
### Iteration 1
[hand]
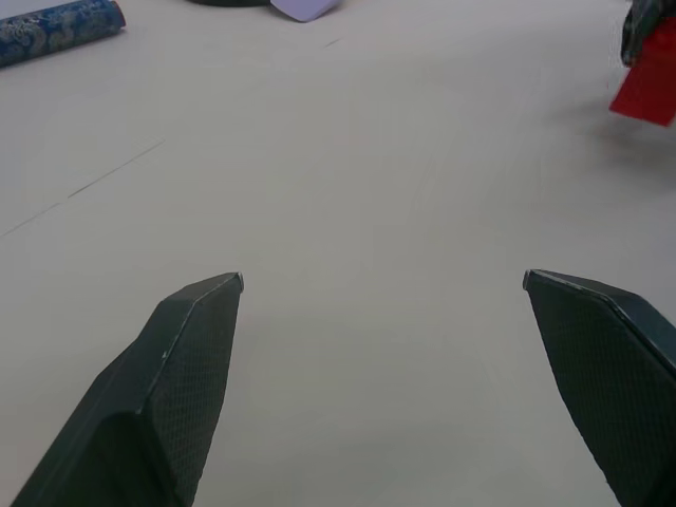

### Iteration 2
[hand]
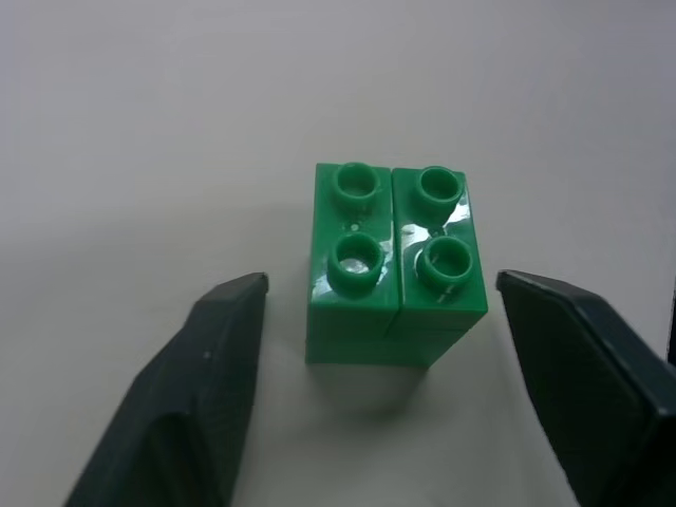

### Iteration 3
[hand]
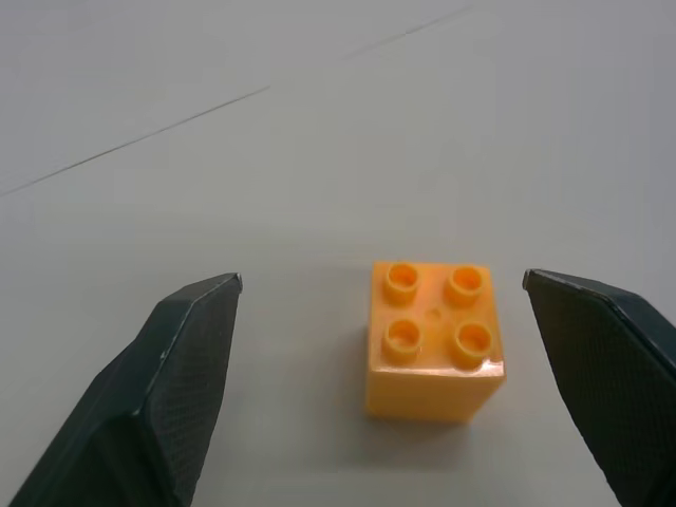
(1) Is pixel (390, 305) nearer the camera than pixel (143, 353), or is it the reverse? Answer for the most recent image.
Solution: Pixel (143, 353)
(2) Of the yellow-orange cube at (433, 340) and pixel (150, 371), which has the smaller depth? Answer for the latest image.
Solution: Pixel (150, 371)
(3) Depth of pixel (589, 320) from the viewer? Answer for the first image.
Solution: 7.5 cm
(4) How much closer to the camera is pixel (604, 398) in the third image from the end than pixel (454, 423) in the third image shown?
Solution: 4.0 cm
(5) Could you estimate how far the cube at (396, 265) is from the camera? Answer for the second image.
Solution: 8.1 cm
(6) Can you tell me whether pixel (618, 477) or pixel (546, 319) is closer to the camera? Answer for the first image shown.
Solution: Pixel (618, 477)
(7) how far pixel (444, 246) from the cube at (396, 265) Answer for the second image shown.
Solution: 1.0 cm
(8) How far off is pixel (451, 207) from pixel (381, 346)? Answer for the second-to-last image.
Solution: 3.2 cm
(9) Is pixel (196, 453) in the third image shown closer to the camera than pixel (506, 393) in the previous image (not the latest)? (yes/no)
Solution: Yes
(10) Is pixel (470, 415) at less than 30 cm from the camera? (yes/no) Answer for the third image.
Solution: Yes
